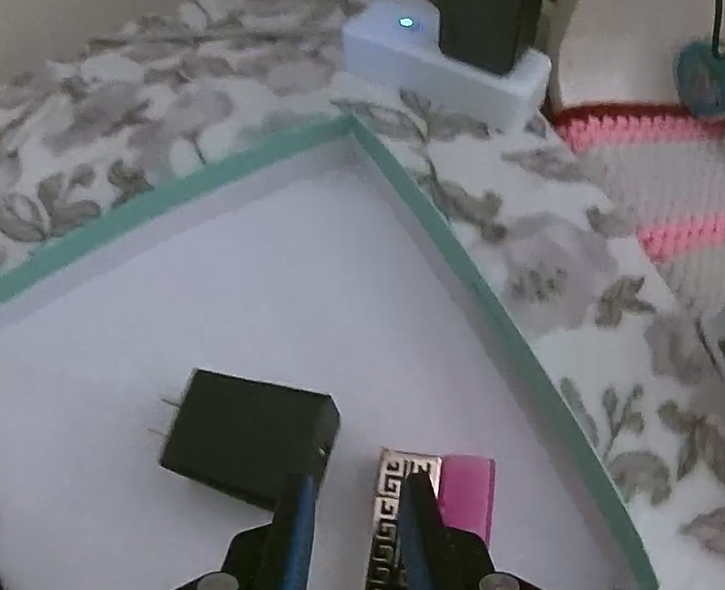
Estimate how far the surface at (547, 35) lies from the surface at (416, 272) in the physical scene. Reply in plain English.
Measured point to point, the surface at (416, 272) and the surface at (547, 35) are 6.7 inches apart.
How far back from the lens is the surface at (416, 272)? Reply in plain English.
From where the picture was taken, the surface at (416, 272) is about 8.7 inches away.
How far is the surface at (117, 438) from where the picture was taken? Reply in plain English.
In this image, the depth of the surface at (117, 438) is roughly 7.4 inches.
